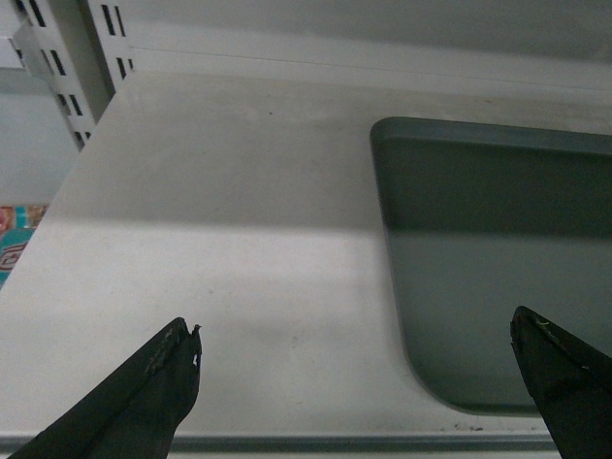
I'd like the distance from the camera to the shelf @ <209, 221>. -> Roughly 277 mm
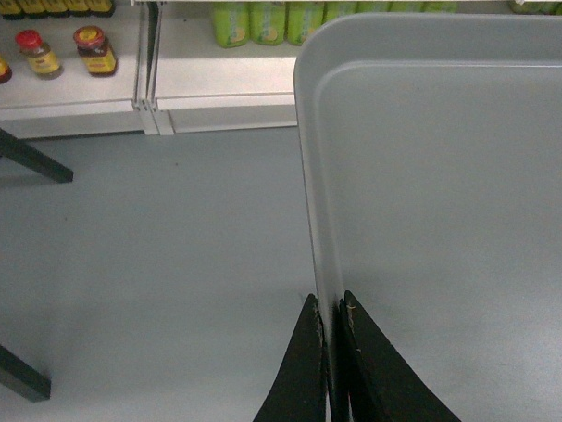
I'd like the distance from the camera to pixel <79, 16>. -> Roughly 1143 mm
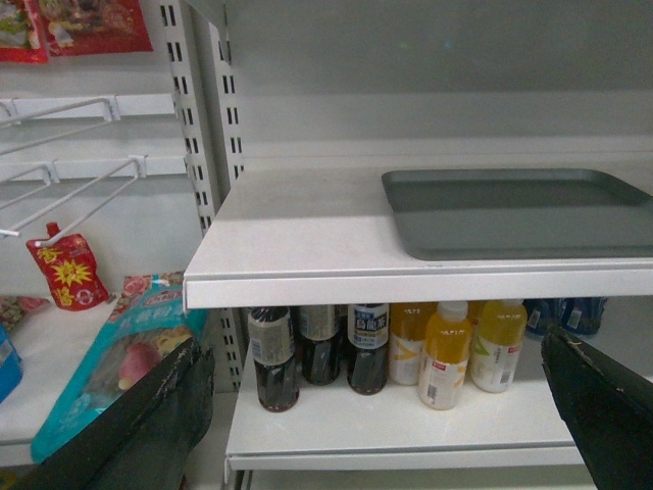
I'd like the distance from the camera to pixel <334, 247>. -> Roughly 477 mm
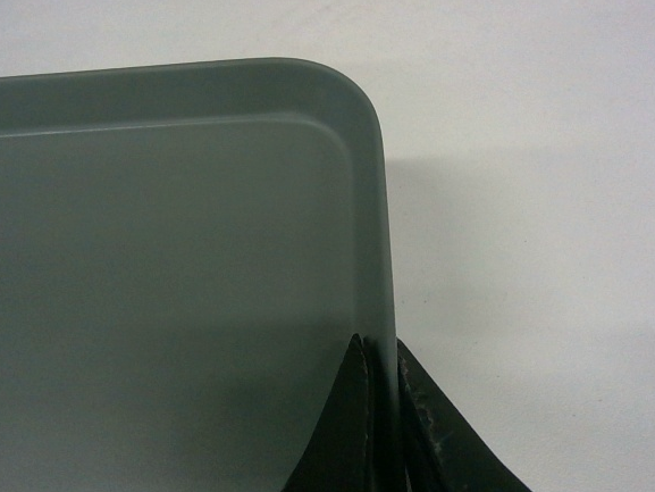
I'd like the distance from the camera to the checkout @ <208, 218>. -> Roughly 130 mm
